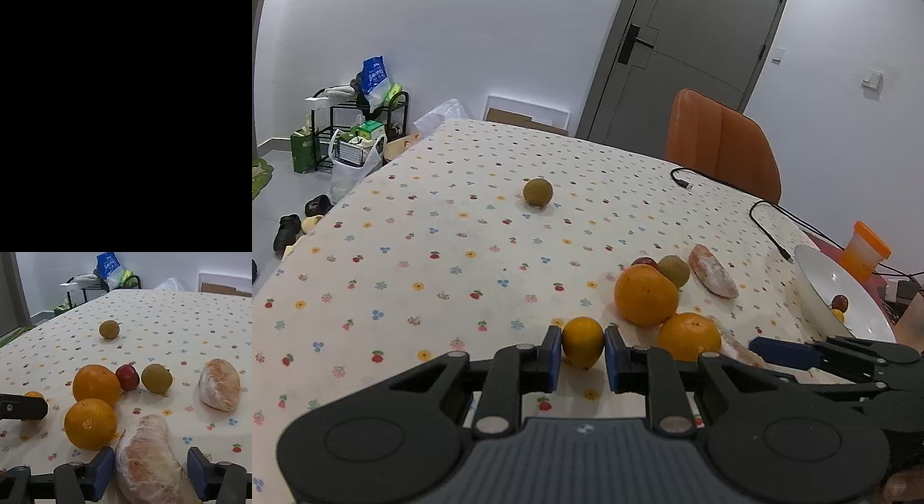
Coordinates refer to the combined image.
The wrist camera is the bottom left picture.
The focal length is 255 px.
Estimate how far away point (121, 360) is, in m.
0.292
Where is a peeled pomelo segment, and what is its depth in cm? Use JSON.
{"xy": [154, 467], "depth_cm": 11.7}
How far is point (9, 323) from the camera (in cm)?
244.2
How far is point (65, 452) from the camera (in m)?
0.185
